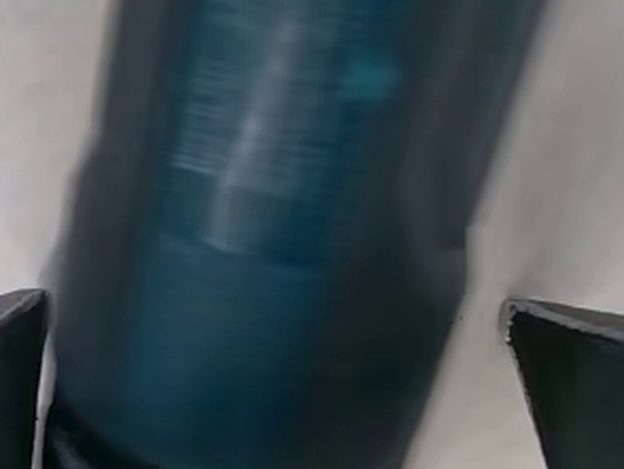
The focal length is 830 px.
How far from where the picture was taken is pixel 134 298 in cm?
7.4

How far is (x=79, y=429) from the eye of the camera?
8.0cm

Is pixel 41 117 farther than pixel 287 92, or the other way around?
pixel 41 117

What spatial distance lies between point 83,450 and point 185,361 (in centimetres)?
1.6

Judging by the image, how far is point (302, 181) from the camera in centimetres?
6.7

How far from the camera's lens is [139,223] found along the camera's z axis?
0.073 m

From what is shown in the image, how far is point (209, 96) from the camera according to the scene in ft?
0.219

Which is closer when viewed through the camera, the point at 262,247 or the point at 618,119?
the point at 262,247

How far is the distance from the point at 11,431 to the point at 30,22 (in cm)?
4.2

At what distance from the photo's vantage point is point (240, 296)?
0.070 meters

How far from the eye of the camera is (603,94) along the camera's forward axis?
0.291ft

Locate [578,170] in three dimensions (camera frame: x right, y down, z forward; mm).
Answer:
(28, -7, 92)

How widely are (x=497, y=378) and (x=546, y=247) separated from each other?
0.017m

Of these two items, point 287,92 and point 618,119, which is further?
point 618,119

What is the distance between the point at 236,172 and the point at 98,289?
21 mm

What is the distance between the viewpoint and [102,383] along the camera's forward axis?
0.254 feet

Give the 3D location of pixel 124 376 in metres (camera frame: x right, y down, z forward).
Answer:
(-0.017, 0.013, 0.076)

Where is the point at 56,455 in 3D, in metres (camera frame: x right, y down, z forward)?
(-0.026, 0.022, 0.082)

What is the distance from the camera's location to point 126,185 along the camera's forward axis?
0.245 feet
